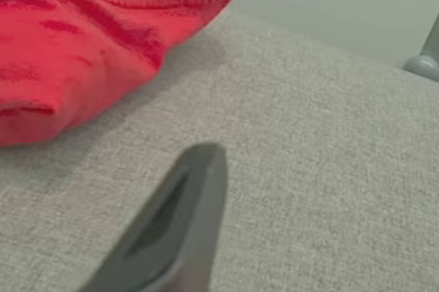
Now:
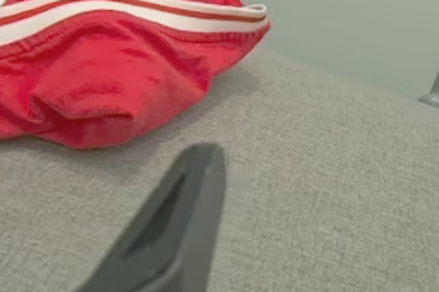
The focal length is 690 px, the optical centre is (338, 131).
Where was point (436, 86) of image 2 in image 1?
[427, 48]
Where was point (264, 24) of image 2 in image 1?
out of view
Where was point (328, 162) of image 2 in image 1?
[305, 157]
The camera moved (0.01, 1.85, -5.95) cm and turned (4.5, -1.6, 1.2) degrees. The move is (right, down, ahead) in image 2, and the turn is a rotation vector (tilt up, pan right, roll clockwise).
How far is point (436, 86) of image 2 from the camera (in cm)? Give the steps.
Match in image 1: (427, 48)
Lens distortion: small
Corrected for the turn = (427, 48) rotated by (-4.5, 1.6, -1.2) degrees = (445, 100)
Disparity in y = 100 - 86 = 14 px
Pixels from centre = 100 - 131 = -31 px
Depth = (focal length * move down - pixels from centre * move ahead) / disparity = (690 * 1.85 - (-31) * (-5.95)) / 14 = (1276.5 - 184.45) / 14 = 1092.05 / 14 = 78.0 cm
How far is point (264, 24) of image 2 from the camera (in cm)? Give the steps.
Match in image 1: out of view, so can't triangulate
Estimated depth ≈ 37.8 cm
